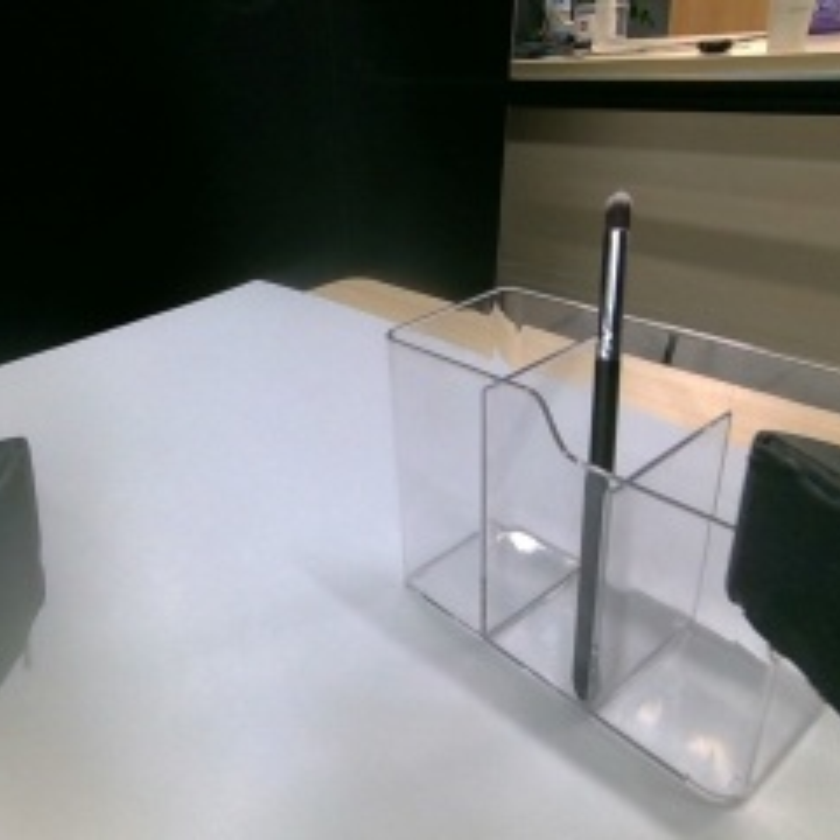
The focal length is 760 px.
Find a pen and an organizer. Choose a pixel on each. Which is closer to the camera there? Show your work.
Pen: at (621, 204), depth ≈ 23.0 cm
Organizer: at (701, 698), depth ≈ 18.6 cm
Compare the depths: 18.6 < 23.0
Answer: organizer
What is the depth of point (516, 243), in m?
1.709
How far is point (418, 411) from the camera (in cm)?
23.9
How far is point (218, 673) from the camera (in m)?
0.256
